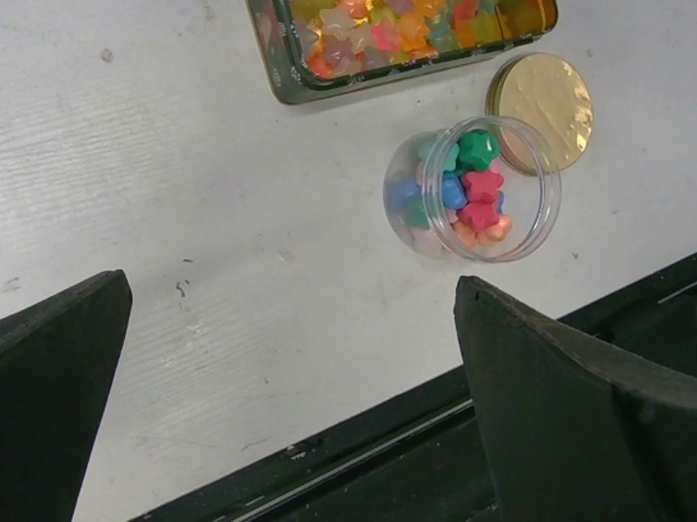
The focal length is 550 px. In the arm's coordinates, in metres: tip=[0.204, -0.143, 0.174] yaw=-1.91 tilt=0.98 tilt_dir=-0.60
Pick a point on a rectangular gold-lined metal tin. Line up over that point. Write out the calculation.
Rectangular gold-lined metal tin: at (282, 50)
Spot straight below the gripper: (192, 266)
Gap right in the image ≈ 0.038 m
Gap up in the image ≈ 0.113 m
Image right, in the arm's axes = (cos(yaw), sin(yaw)) = (cos(-1.91), sin(-1.91)) = (-0.333, -0.943)
Image up, in the arm's axes = (-sin(yaw), cos(yaw)) = (0.943, -0.333)
Move = gap right × image right + gap up × image up = 0.038 × (-0.333, -0.943) + 0.113 × (0.943, -0.333) = (0.094, -0.073) m
Target = tip + move = (0.204, -0.143) + (0.094, -0.073) = (0.298, -0.216) m
Distance to move = √(0.094² + (-0.073)²) = 0.119 m
Already lined up (within 0.02 m)? 0.119 ≥ 0.02, so no
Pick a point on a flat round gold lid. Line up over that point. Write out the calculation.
Flat round gold lid: at (544, 111)
Spot straight below the gripper: (192, 266)
Gap right in the image ≈ 0.234 m
Gap up in the image ≈ 0.106 m
Image right, in the arm's axes = (cos(yaw), sin(yaw)) = (cos(-1.91), sin(-1.91)) = (-0.333, -0.943)
Image up, in the arm's axes = (-sin(yaw), cos(yaw)) = (0.943, -0.333)
Move = gap right × image right + gap up × image up = 0.234 × (-0.333, -0.943) + 0.106 × (0.943, -0.333) = (0.022, -0.256) m
Target = tip + move = (0.204, -0.143) + (0.022, -0.256) = (0.226, -0.399) m
Distance to move = √(0.022² + (-0.256)²) = 0.257 m
Already lined up (within 0.02 m)? 0.257 ≥ 0.02, so no
